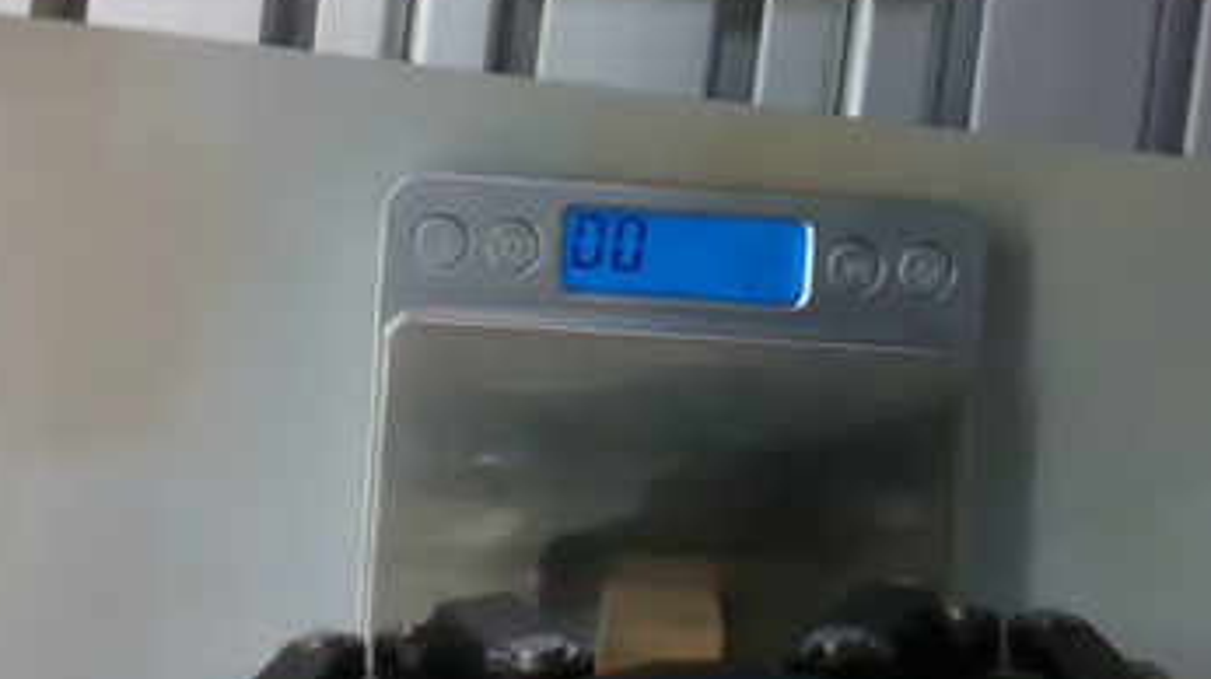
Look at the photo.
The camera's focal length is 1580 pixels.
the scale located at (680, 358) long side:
9.9 centimeters
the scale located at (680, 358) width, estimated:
6.4 centimeters
